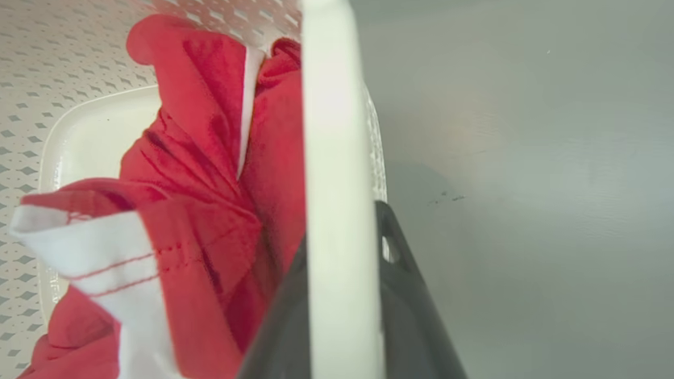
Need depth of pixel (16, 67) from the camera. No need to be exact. Around 10 inches.
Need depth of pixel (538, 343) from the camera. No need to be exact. Around 12 inches.
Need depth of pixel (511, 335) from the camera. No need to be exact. Around 12 inches.
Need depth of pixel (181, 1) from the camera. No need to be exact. Around 8 inches.
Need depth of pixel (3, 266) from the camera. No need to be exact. Around 10 inches.
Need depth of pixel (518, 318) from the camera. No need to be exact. Around 12 inches.
